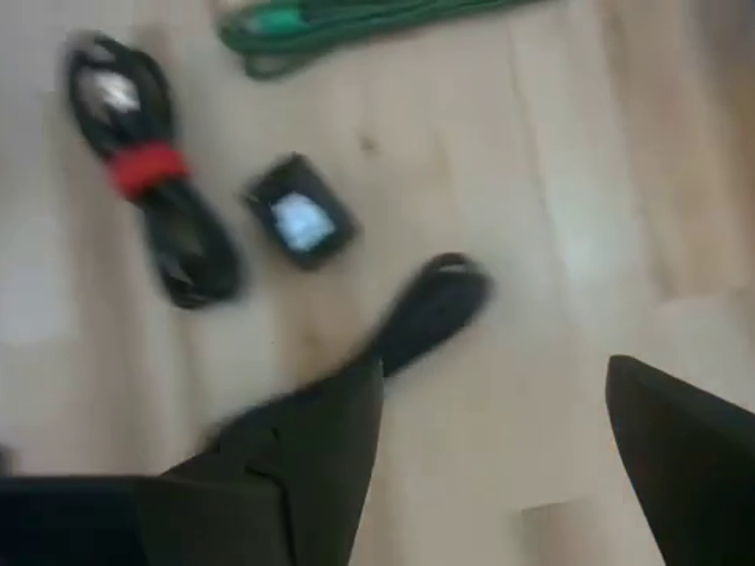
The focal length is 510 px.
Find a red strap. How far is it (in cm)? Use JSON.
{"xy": [148, 164], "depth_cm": 20.7}
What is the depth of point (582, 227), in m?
0.241
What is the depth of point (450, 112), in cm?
24.3
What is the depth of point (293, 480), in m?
0.060
